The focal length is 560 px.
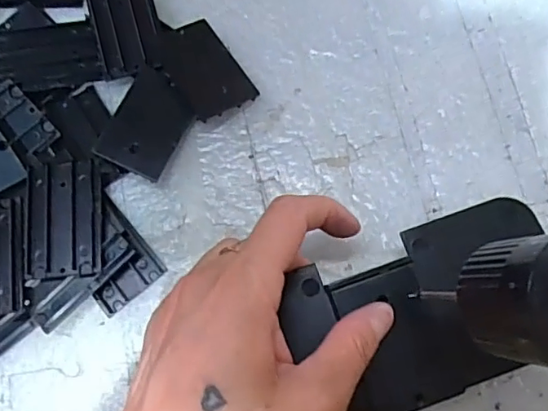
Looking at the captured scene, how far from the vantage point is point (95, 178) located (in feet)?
0.89

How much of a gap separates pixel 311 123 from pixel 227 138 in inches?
1.77

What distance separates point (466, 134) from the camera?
11.33 inches

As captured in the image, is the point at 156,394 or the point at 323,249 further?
the point at 323,249

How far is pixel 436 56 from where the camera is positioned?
0.30 metres

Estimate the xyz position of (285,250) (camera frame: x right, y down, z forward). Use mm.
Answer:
(4, 17, 207)

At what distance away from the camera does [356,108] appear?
0.961 ft

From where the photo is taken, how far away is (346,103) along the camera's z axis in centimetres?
29.4

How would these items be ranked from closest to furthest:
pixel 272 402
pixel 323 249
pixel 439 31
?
1. pixel 272 402
2. pixel 323 249
3. pixel 439 31

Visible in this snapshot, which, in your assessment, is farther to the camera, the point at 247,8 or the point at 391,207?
the point at 247,8

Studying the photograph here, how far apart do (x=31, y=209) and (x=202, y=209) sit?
0.265 feet

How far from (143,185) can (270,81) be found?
0.284 ft

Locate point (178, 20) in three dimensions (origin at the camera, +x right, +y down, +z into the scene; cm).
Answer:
(-5.3, -10.2, 30.9)

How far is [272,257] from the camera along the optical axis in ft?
0.66

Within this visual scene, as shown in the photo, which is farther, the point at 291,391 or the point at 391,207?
the point at 391,207

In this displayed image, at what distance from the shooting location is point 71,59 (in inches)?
11.65

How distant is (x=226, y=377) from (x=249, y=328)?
0.058 ft

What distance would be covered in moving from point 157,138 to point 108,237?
5.6 cm

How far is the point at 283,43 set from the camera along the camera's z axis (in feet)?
1.00

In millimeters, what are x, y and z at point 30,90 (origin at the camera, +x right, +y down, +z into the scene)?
(-126, -60, 289)

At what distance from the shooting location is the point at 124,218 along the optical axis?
0.919 ft

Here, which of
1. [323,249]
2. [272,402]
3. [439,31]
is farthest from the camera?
[439,31]

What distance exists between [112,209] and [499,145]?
19.9 centimetres
